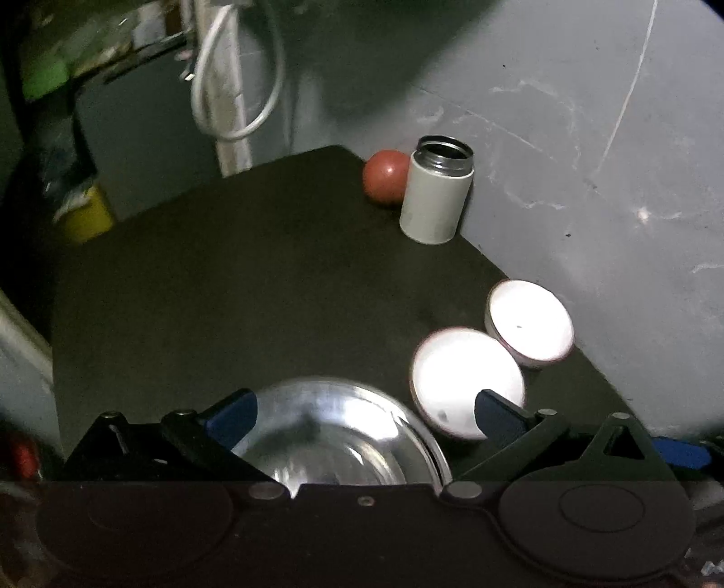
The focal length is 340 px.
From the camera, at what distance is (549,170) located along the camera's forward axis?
25.6 cm

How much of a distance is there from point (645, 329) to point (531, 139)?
20.3 centimetres

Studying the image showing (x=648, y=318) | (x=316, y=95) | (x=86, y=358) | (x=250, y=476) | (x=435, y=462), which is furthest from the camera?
(x=316, y=95)

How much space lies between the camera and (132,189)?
2.762 feet

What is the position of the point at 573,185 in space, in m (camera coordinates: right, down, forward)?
(0.180, -0.108, 0.242)

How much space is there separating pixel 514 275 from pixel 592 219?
122mm

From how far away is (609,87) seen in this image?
16.6cm

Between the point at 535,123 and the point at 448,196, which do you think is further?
the point at 448,196

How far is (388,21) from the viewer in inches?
11.78

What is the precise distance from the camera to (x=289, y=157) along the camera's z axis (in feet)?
1.565

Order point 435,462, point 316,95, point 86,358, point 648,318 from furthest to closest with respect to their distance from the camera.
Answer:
point 316,95 → point 86,358 → point 648,318 → point 435,462

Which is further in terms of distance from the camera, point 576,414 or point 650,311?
point 576,414

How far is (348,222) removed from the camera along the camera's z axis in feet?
1.269

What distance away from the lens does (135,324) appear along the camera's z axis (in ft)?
0.921

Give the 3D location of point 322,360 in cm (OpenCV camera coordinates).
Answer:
(-3.8, 4.3, 27.8)

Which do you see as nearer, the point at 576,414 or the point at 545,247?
the point at 576,414

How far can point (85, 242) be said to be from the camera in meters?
0.348

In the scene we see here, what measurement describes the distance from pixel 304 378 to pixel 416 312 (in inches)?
4.72

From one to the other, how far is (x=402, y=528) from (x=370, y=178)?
14.98 inches

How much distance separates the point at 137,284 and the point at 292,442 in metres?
0.252

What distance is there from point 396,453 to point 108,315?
0.315 metres

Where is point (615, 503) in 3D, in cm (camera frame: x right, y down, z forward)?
(4.5, 3.5, 4.1)

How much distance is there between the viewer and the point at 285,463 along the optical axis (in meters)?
0.212
